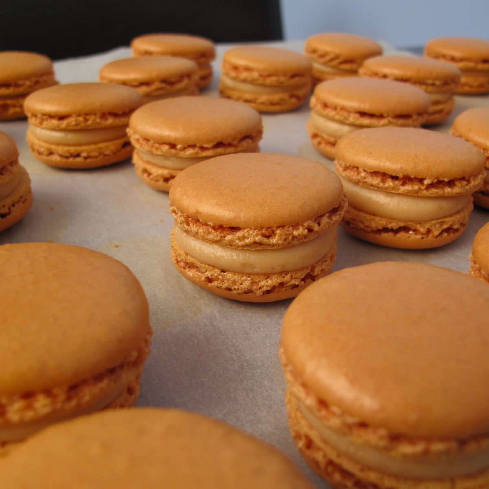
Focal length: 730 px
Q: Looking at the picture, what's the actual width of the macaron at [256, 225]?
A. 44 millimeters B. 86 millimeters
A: A
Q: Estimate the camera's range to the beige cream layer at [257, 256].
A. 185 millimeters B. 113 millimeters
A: A
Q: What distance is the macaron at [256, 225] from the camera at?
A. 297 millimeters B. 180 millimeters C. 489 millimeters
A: B
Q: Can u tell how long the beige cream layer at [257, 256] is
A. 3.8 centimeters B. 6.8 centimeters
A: A
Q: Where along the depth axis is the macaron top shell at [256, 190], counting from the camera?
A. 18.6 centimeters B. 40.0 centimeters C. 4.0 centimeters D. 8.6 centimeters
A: A
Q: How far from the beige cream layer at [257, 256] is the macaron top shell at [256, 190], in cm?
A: 1.7 centimeters
